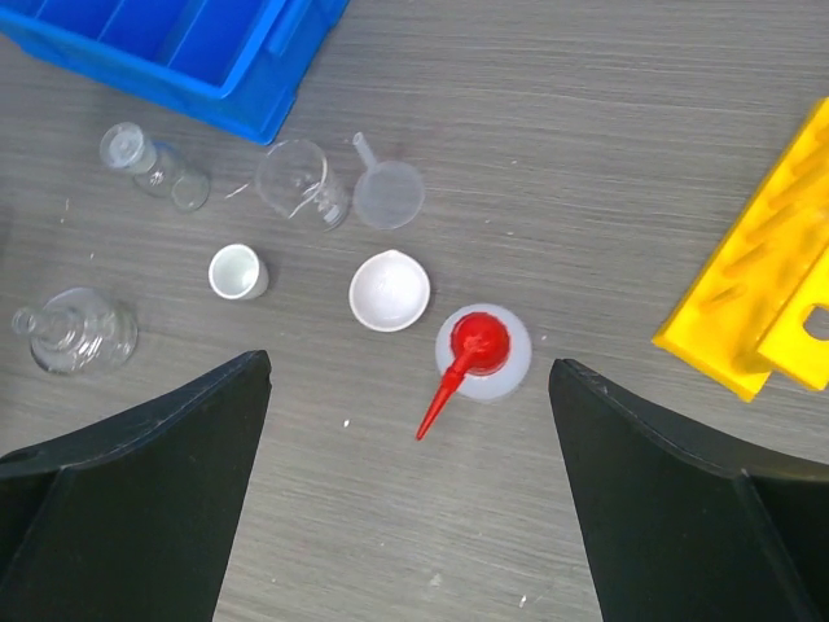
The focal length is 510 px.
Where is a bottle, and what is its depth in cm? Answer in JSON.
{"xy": [159, 169], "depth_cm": 42.1}
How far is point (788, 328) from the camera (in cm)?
28.7
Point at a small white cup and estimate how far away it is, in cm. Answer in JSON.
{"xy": [237, 272], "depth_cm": 43.6}
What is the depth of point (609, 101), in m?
0.430
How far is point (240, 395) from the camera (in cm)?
12.8
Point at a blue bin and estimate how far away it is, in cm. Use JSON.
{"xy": [176, 55], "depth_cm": 44.6}
